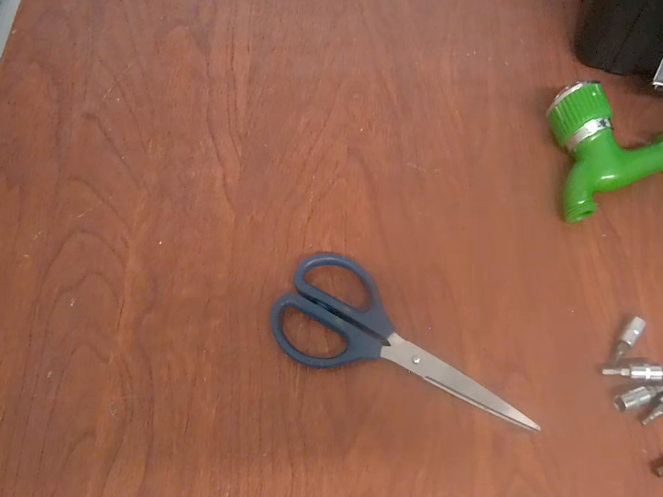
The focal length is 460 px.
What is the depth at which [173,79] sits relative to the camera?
1.251 ft

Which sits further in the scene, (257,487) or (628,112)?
(628,112)

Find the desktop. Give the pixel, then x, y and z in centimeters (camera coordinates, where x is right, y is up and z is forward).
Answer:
(172, 104), at (-11.1, 9.4, 37.0)

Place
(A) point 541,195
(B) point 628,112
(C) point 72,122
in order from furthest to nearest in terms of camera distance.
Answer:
(C) point 72,122
(B) point 628,112
(A) point 541,195

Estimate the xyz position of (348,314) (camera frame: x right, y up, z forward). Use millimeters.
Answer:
(12, -38, 275)

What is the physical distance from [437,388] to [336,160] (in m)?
0.164

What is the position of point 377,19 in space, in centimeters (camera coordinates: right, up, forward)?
(4.1, 16.9, 39.5)

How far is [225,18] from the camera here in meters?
0.407

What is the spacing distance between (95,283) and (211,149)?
0.369ft

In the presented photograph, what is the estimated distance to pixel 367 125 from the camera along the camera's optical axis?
0.348 m

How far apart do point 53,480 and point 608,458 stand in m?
0.307

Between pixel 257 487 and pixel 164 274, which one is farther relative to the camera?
pixel 164 274

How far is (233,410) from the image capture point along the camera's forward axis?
0.869 ft

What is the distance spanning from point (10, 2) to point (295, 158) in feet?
0.994

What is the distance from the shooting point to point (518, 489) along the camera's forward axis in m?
0.230

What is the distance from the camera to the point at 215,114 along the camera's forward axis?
363mm

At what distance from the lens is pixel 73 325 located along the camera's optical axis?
0.299 meters

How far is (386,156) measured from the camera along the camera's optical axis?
0.334m
